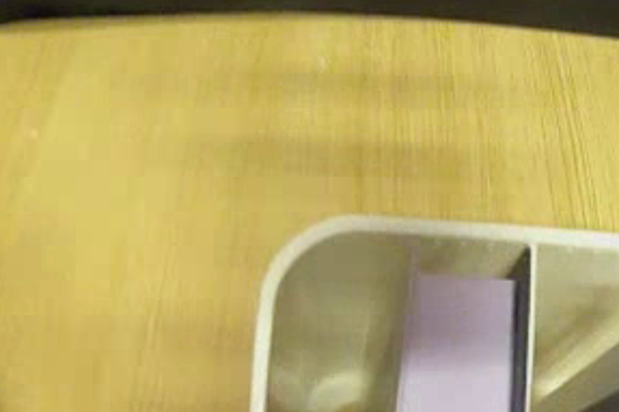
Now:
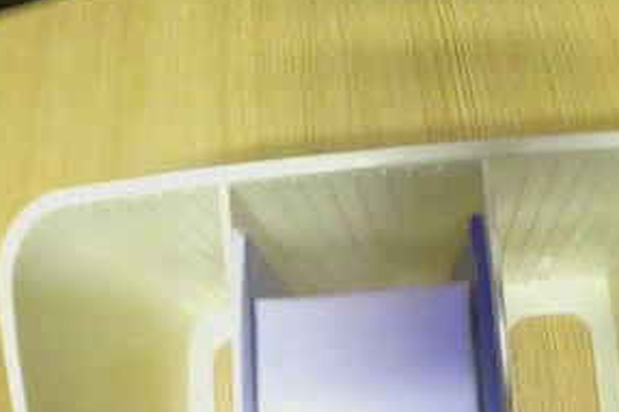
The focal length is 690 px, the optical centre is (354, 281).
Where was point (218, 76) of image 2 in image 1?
[356, 134]
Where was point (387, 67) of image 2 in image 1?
[519, 158]
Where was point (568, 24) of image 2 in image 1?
out of view
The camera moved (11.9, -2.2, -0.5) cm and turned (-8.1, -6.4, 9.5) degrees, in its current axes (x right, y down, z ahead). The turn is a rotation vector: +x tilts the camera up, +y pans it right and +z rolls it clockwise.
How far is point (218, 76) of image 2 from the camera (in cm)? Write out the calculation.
Match in image 1: (356, 134)
Lens distortion: too large to triangulate
Depth ≈ 44.2 cm
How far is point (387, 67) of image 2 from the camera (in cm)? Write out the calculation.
Match in image 1: (519, 158)
Lens distortion: too large to triangulate
Depth ≈ 42.9 cm
